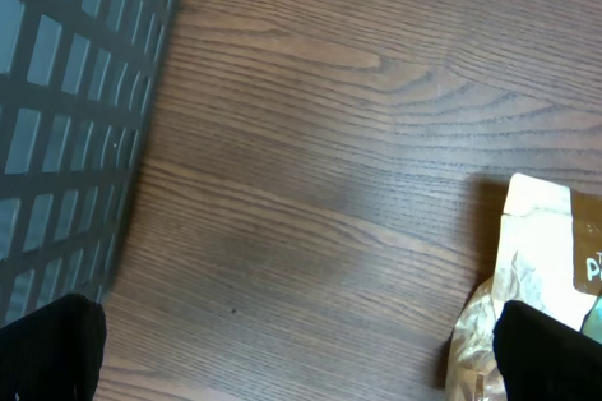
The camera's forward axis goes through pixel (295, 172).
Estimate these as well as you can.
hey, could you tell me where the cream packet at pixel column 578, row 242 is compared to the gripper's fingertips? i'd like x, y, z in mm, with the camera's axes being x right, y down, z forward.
(177, 10, 160)
